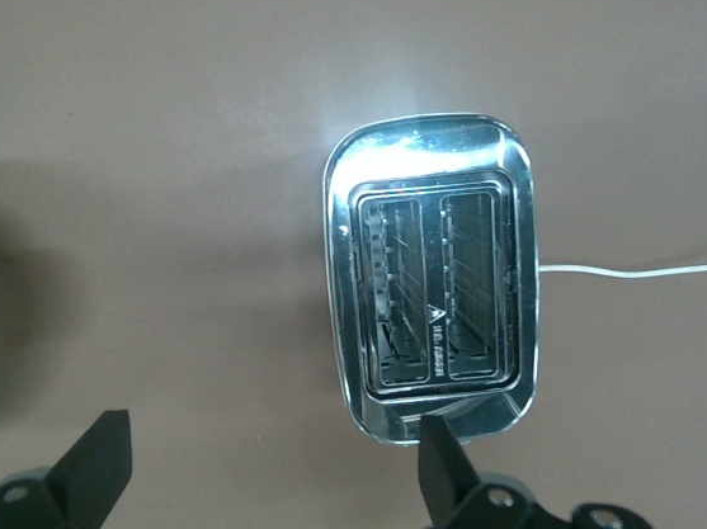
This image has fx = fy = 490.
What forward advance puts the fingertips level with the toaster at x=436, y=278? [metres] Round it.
I'd say 0.21 meters.
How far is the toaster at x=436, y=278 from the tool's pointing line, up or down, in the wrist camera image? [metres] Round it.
Should be 0.01 meters up.
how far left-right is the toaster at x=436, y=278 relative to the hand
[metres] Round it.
For the toaster at x=436, y=278: 0.11 meters right.
